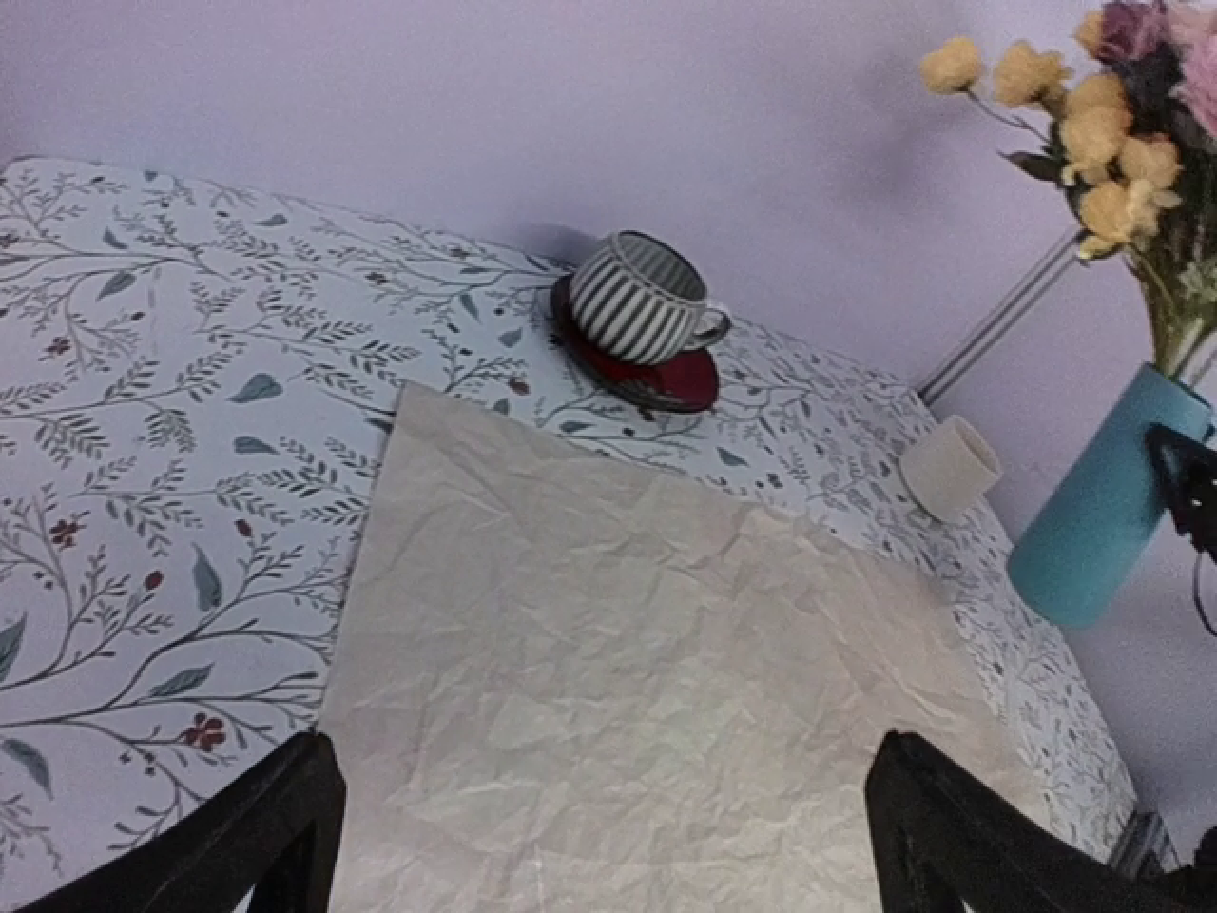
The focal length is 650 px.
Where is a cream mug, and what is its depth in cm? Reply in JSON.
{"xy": [639, 305], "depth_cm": 44.2}
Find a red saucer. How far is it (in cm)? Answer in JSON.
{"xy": [681, 385], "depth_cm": 51.0}
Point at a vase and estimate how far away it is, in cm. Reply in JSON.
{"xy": [1092, 531], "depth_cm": 38.2}
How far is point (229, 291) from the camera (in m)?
0.34
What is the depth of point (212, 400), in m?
0.29
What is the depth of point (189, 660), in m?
0.21
